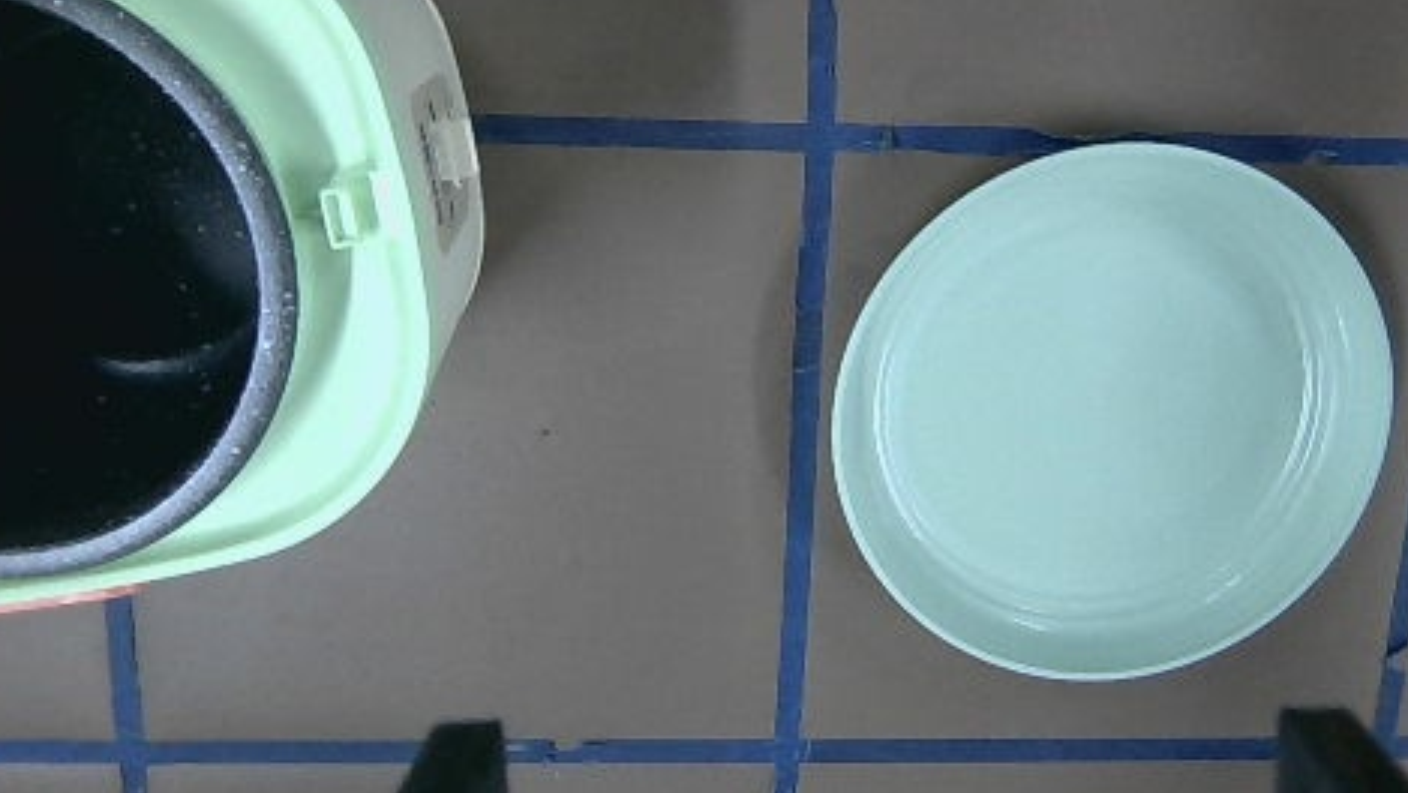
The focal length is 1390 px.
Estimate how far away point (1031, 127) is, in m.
0.487
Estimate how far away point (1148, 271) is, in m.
0.495
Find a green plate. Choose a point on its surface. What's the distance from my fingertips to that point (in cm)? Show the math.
Where the fingertips would meet: at (886, 765), depth ≈ 16.0 cm
Green plate: at (1118, 385), depth ≈ 50.5 cm
Ahead = object depth − fingertip depth = 50.5 − 16.0 = 34.5 cm
Right of the fingertips ≈ 10.8 cm
Down from the fingertips ≈ -0.8 cm
Distance = √(ahead² + right² + down²) = √(34.5² + 10.8² + (-0.8)²) = 36.2 cm
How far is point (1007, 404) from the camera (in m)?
0.503
